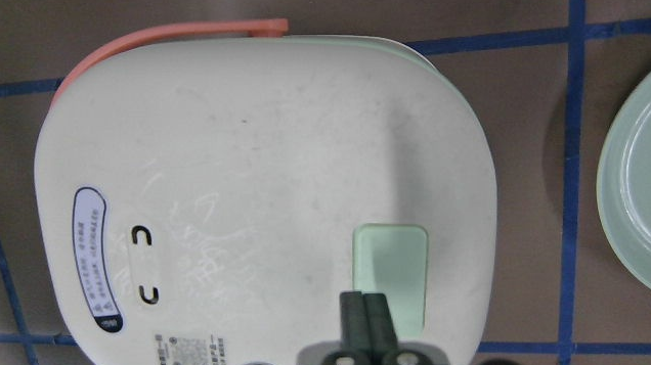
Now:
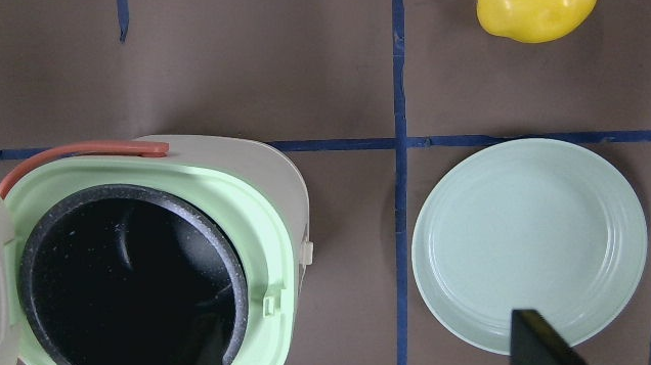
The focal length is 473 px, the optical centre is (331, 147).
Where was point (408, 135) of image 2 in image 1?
[588, 21]
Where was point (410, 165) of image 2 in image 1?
[589, 64]
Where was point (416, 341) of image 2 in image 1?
[586, 299]
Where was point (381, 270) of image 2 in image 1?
[542, 209]
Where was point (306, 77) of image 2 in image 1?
out of view
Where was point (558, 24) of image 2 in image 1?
out of view
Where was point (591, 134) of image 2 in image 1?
out of view
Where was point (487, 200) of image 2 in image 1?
out of view
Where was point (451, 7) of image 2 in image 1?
out of view
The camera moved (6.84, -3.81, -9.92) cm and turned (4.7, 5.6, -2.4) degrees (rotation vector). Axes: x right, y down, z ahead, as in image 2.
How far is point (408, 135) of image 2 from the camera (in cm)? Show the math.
Same point in image 1: (588, 21)
Lens distortion: small
With the camera's turn undone = (588, 21) rotated by (-4.7, -5.6, 2.4) degrees = (531, 76)
Shift in x = 531 - 408 = 123 px
Pixels from centre = 531 - 331 = 200 px
Depth = (focal length · move right - pixels from centre · move ahead) / shift = (473 · 6.84 - 200 · (-9.92)) / 123 = (3235.32 - (-1984)) / 123 = 5219.32 / 123 = 42.4 cm
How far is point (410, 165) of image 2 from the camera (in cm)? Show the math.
Same point in image 1: (589, 64)
Lens distortion: small
With the camera's turn undone = (589, 64) rotated by (-4.7, -5.6, 2.4) degrees = (532, 116)
Shift in x = 532 - 410 = 122 px
Pixels from centre = 532 - 331 = 201 px
Depth = (focal length · move right - pixels from centre · move ahead) / shift = (473 · 6.84 - 201 · (-9.92)) / 122 = (3235.32 - (-1993.92)) / 122 = 5229.24 / 122 = 42.9 cm
